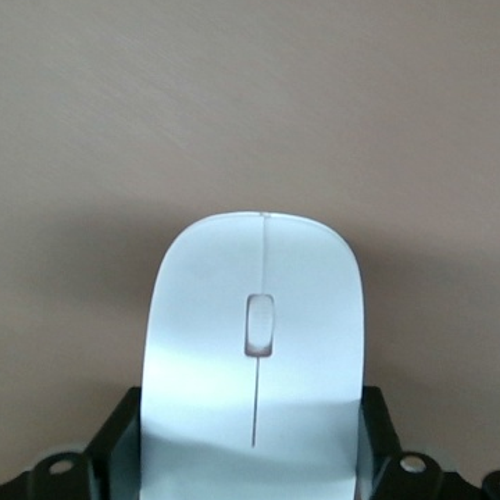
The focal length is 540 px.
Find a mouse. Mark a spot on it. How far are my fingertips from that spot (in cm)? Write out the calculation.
Where the fingertips would meet: pixel (252, 413), depth ≈ 16.4 cm
Mouse: pixel (256, 328), depth ≈ 13.4 cm
Forward = object depth - fingertip depth = 13.4 - 16.4 = -3.0 cm
Right of the fingertips ≈ 0.3 cm
Down from the fingertips ≈ -3.3 cm
Distance = √(forward² + right² + down²) = √((-3.0)² + 0.3² + (-3.3)²) = 4.5 cm
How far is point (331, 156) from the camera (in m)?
0.197
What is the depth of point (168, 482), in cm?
13.0
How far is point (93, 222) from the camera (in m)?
0.191
